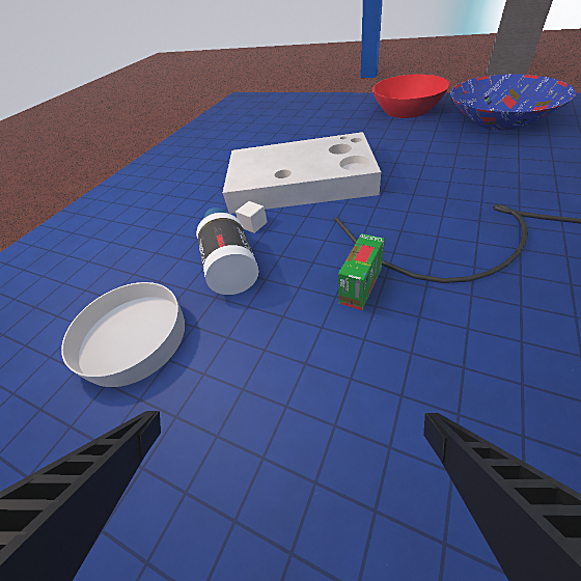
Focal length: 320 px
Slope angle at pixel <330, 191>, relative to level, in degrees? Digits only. 90
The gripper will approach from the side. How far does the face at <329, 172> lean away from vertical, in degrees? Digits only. 89
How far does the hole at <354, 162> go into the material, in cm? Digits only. 1
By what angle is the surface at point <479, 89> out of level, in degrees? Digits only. 45
